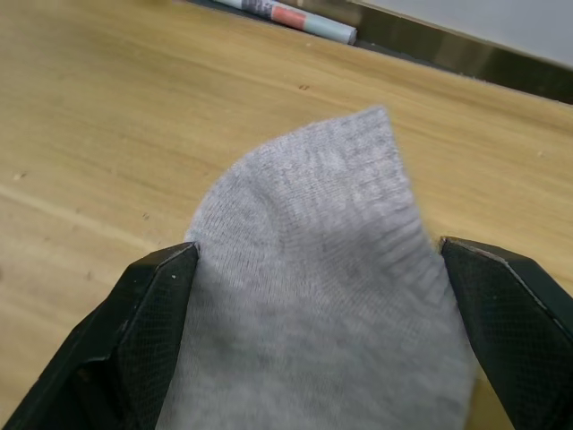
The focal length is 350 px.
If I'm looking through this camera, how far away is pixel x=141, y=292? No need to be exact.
7 cm
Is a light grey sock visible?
yes
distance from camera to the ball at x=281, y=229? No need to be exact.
not in view
